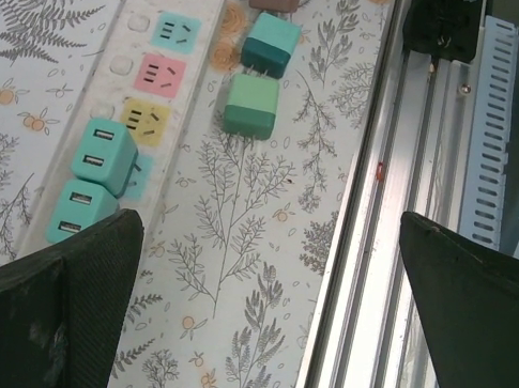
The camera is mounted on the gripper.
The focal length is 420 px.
**Question:** To measure how far the plug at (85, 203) is from the gripper, holding the tape's zero end at the plug, which way would the tape run as seen from the camera, left or right?
**Answer:** right

**Question:** In a y-up frame laid over the photo, is the y component of the offset vector from the white power strip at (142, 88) toward the blue USB block at (104, 159) negative or positive?
**Answer:** negative

**Question:** Does the left half of the photo contain less or more of the white power strip than the right half?
**Answer:** more

**Question:** Would a small move of the gripper to the camera's left take it farther from the blue USB block at (104, 159)?
**Answer:** no

**Question:** Printing this photo line by line beginning at the top, would the blue USB block at (104, 159) start printing later than the white power strip?
**Answer:** yes

